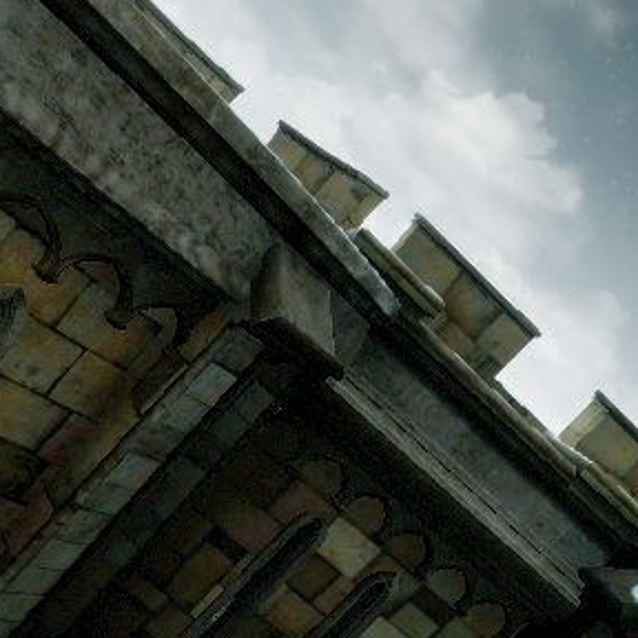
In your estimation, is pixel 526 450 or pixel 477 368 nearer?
pixel 526 450

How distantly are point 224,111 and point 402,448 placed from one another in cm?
358

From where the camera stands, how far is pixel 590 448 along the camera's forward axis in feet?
35.3

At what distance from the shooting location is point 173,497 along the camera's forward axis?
615 cm

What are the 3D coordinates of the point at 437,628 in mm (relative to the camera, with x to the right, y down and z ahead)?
(1202, 3175, 7024)

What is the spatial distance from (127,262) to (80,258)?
12.1 inches

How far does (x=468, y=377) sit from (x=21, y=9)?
4.51 m

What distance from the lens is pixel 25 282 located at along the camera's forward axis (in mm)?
4287

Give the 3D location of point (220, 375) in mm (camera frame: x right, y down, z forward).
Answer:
(-734, 432, 5134)

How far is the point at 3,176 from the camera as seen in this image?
3.97 meters

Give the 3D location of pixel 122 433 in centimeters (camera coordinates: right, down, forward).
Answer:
(-142, 83, 493)

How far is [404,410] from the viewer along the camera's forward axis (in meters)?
6.62

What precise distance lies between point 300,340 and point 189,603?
3492 mm

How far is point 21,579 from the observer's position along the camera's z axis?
5027 mm

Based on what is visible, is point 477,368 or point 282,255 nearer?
point 282,255

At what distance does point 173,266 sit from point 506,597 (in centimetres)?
483

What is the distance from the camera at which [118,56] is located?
3766 millimetres

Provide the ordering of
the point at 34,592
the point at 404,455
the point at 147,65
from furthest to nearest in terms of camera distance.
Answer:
the point at 404,455
the point at 34,592
the point at 147,65

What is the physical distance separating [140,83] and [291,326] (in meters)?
1.72

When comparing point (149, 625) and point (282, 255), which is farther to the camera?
point (149, 625)

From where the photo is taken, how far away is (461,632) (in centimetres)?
705

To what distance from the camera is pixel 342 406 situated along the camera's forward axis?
20.8 ft

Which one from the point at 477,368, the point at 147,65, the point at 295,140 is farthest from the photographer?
the point at 295,140
